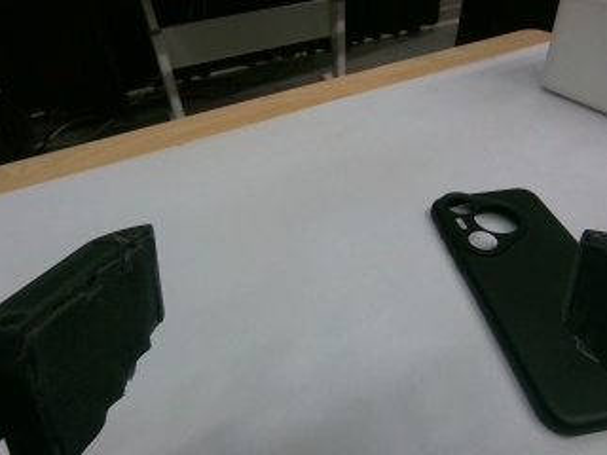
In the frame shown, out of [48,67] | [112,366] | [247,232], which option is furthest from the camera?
[48,67]

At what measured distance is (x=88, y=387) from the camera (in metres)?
0.066

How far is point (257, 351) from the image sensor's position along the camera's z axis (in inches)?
8.42

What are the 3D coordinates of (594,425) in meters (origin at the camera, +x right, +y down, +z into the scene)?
(0.123, 0.084, 0.166)

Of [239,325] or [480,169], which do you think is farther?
[480,169]

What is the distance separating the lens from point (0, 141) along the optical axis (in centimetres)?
127.4

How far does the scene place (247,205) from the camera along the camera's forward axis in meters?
0.306

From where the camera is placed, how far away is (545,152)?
1.101ft

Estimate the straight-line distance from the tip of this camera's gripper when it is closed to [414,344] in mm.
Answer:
120

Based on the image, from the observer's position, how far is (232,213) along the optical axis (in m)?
0.301

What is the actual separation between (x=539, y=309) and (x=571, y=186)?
0.142 metres

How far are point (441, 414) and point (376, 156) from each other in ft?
0.718

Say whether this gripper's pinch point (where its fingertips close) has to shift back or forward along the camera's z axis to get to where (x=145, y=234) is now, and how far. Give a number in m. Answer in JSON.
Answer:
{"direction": "back", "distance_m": 0.028}

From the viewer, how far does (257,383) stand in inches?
7.88

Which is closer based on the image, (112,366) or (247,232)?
(112,366)

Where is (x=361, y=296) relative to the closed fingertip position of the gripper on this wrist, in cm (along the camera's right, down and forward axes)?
(1.8, 3.3, 12.4)

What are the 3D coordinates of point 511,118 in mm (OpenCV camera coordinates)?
(199, -105, 384)

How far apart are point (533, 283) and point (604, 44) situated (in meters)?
0.272

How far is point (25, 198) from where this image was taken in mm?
331

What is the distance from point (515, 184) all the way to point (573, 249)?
0.267ft

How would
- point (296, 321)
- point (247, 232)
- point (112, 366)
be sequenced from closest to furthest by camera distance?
point (112, 366)
point (296, 321)
point (247, 232)

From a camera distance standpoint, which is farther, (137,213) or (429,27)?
(429,27)

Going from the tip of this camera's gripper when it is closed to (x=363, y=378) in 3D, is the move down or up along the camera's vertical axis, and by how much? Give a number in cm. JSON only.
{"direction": "down", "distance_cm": 6.7}

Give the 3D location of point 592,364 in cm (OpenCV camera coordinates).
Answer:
(13.5, 6.4, 18.3)

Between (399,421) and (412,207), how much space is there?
15.5cm

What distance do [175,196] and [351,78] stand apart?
0.309 meters

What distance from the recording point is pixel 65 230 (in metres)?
0.298
